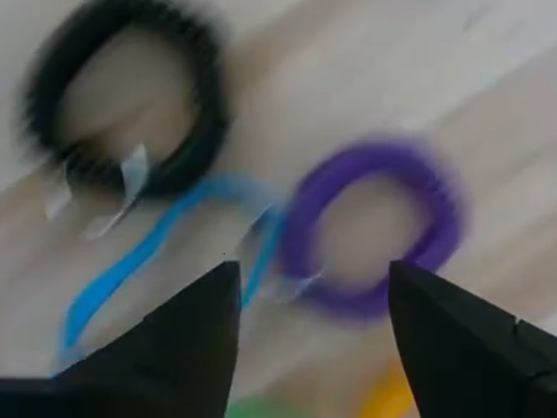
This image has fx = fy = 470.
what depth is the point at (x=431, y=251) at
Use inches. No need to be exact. 5
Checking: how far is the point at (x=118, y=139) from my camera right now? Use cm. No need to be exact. 12
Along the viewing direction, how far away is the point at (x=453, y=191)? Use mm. 136
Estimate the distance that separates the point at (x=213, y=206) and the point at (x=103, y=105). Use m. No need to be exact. 0.04
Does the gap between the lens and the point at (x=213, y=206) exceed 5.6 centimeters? Yep.
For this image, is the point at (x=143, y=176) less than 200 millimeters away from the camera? Yep.
